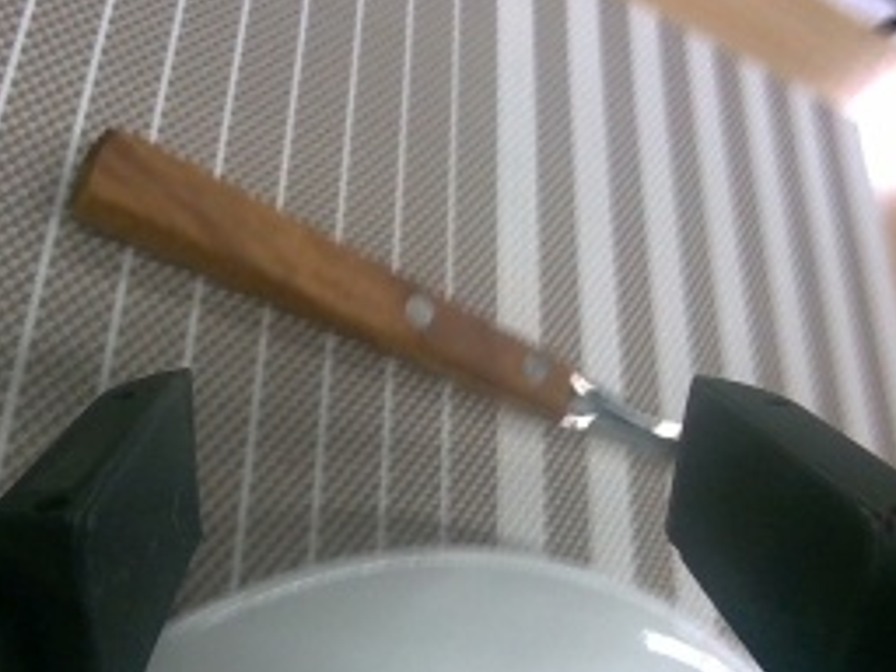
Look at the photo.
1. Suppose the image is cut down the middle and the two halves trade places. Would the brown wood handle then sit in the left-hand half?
no
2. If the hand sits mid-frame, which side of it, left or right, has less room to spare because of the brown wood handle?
left
